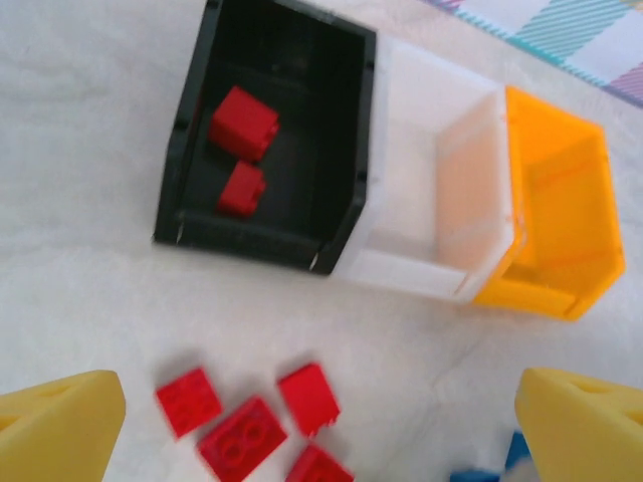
Distance of the point at x=42, y=236 from the lens?
[a] 400 mm
[b] 95 mm
[c] 153 mm
[d] 248 mm
d

Please identify which of the point at x=234, y=273 and the point at x=615, y=429 is nearest the camera.
[a] the point at x=234, y=273
[b] the point at x=615, y=429
b

Compute the depth of the point at x=60, y=205 in camera coordinates.
[a] 176 mm
[b] 120 mm
[c] 256 mm
c

what is distance of the black bin @ x=342, y=216 to the camera
[a] 122 mm
[b] 58 mm
[c] 253 mm
c

Along the viewing direction, how far away is the point at x=375, y=405?
[a] 140 mm
[b] 298 mm
b

Between the point at x=503, y=125 and the point at x=373, y=124, what's closest to the camera?
[a] the point at x=503, y=125
[b] the point at x=373, y=124
b

